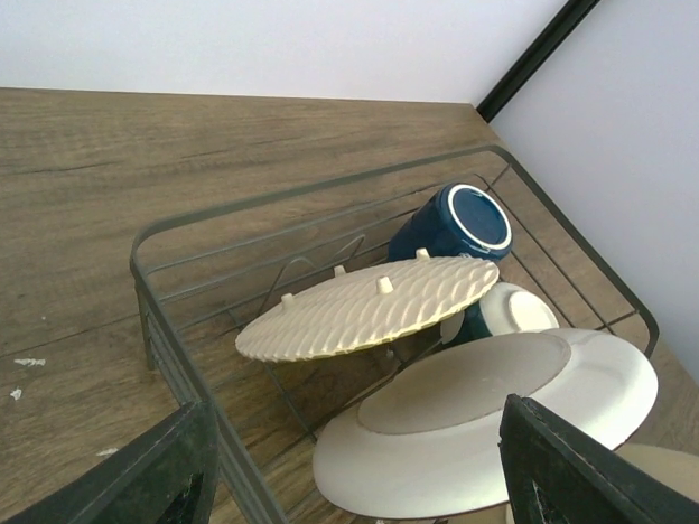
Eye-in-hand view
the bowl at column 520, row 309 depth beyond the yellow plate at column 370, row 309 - 5.4 inches.
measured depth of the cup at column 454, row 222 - 14.4 inches.
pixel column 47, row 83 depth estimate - 14.7 inches.
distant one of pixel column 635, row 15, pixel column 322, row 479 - Pixel column 635, row 15.
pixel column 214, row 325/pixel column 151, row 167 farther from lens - Pixel column 151, row 167.
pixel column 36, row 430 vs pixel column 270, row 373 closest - Pixel column 36, row 430.
